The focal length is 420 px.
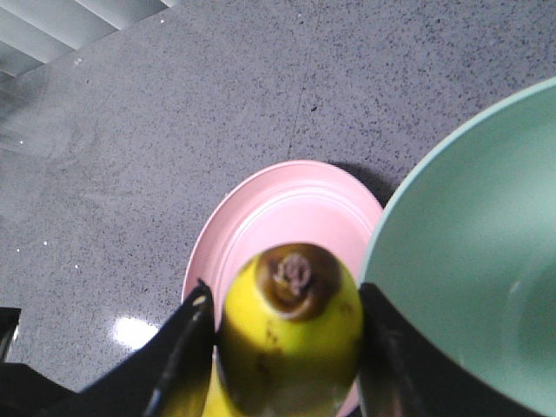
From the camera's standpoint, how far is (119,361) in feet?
1.415

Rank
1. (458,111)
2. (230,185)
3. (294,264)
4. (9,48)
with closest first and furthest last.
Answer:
(294,264), (458,111), (230,185), (9,48)

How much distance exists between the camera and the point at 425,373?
0.241 feet

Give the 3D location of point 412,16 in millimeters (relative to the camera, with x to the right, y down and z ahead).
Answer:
(105, -147, 346)

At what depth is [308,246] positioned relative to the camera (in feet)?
0.304

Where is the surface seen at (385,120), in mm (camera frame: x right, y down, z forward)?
(80, -61, 328)

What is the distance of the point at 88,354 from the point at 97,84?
17.53 inches

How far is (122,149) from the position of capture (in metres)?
0.580

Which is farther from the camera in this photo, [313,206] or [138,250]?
[138,250]

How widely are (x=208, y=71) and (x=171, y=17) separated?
0.567ft

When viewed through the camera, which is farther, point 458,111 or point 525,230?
point 458,111

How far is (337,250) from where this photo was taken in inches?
12.07

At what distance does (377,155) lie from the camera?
322mm

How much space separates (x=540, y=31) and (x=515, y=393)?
0.221 meters

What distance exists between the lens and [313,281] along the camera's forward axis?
8.8cm

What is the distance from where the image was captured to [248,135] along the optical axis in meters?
0.425

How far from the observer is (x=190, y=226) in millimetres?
434

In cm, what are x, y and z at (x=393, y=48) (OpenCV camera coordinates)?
(9.1, -12.3, 34.8)

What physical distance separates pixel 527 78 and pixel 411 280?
162 mm

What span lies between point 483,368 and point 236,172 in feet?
0.907

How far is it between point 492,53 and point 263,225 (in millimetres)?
212

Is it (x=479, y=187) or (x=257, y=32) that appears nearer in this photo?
(x=479, y=187)

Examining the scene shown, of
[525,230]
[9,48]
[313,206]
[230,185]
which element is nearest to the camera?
[525,230]
